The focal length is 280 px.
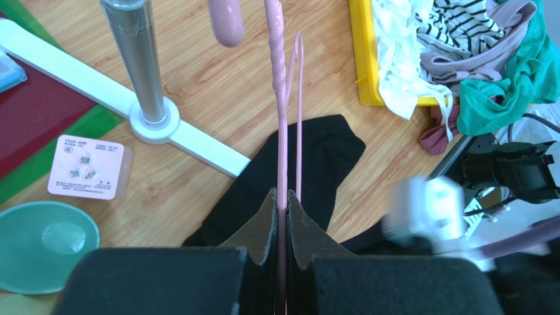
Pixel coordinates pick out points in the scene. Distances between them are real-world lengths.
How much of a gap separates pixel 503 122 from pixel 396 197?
407 millimetres

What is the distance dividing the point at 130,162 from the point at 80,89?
99mm

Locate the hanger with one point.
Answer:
[281, 131]

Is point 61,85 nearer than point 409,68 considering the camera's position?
Yes

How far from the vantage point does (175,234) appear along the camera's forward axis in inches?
14.29

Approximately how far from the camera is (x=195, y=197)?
0.376 m

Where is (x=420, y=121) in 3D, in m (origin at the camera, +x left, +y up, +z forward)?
(-0.250, 0.071, 0.518)

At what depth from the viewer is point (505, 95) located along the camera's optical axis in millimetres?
466

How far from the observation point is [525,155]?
16.11 inches

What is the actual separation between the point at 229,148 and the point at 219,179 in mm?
46

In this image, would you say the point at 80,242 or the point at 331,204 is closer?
the point at 80,242

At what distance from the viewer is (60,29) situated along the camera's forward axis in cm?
34.4

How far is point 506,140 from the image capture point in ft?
1.840

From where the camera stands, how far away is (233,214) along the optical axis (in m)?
0.368

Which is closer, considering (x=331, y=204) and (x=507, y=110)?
(x=331, y=204)

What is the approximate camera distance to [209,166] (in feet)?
1.266

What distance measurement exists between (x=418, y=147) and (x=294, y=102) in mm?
246

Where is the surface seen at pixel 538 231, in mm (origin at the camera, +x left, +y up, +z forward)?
(-202, -57, 223)
